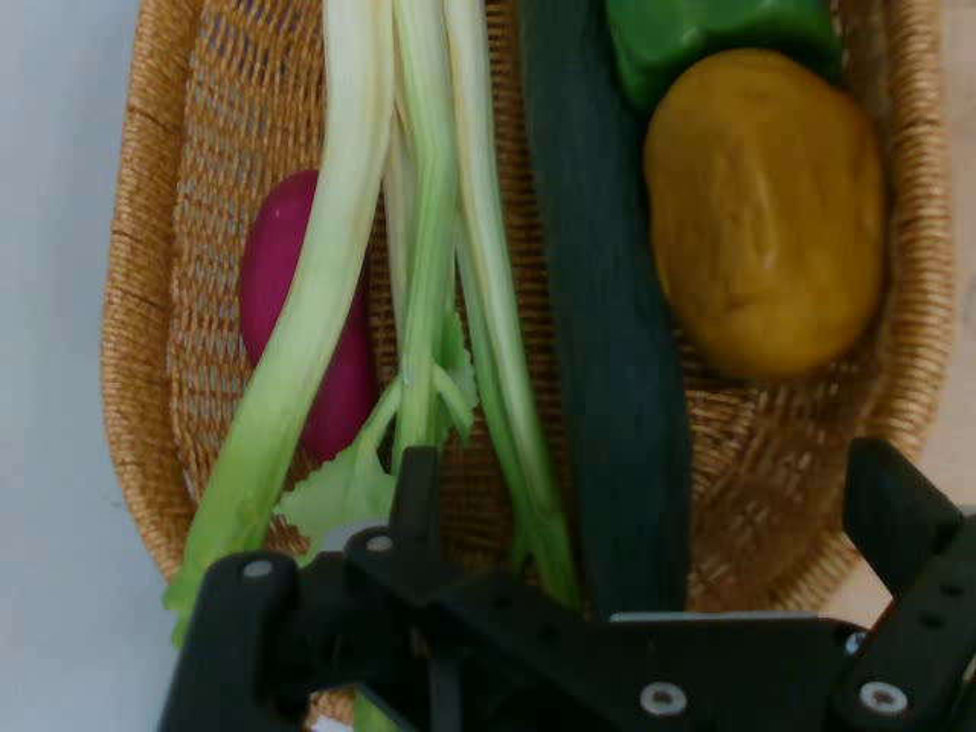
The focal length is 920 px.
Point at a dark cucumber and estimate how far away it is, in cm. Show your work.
Location: (601, 351)
Edge pixels: (552, 311), (662, 297)
Apparent size = √((662 - 552)² + (311 - 297)²) = 111 px
Physical size ≈ 3.3 cm
Depth = focal length × physical size / apparent size = 920 × 3.3 / 111 = 27.4 cm
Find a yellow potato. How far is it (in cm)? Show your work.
Location: (763, 206)
Edge pixels: (750, 49), (786, 378)
Apparent size = √((786 - 750)² + (378 - 49)²) = 331 px
Physical size ≈ 9.2 cm
Depth = focal length × physical size / apparent size = 920 × 9.2 / 331 = 25.6 cm
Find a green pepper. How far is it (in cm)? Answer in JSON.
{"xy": [711, 34], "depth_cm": 26.7}
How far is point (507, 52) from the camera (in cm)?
35.3
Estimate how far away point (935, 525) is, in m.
0.143
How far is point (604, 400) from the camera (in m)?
0.258
